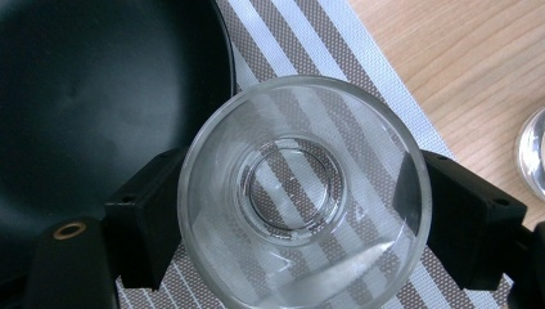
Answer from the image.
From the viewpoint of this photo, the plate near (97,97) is 172 mm away.
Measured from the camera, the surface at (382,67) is 165 mm away.
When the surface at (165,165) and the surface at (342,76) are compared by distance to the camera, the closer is the surface at (165,165).
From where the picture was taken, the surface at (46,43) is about 175 mm away.
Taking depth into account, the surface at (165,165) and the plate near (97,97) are 122 mm apart.
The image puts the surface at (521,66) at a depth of 159 mm.
